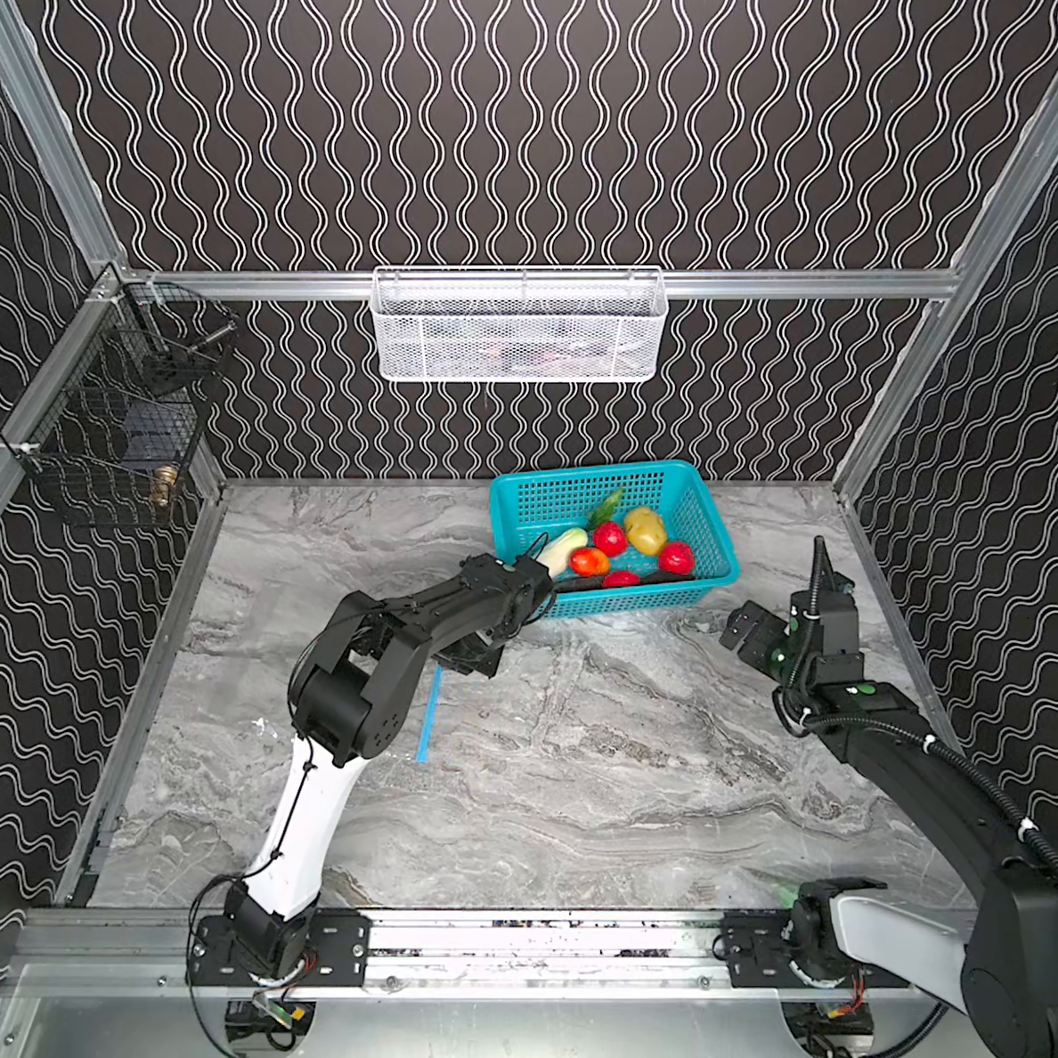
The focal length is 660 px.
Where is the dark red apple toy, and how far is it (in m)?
(611, 540), 1.083 m
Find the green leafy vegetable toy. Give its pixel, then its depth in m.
(603, 514), 1.116 m
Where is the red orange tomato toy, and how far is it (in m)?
(586, 561), 1.049 m
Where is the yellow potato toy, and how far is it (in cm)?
(644, 530), 110.3 cm
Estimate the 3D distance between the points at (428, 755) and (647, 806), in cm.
29.8
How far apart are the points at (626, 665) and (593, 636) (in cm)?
6.7
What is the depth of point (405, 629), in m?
0.591
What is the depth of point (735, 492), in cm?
122.6
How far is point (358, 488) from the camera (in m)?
1.225
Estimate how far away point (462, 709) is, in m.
0.954
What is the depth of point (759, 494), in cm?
122.0
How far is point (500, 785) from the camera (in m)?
0.886
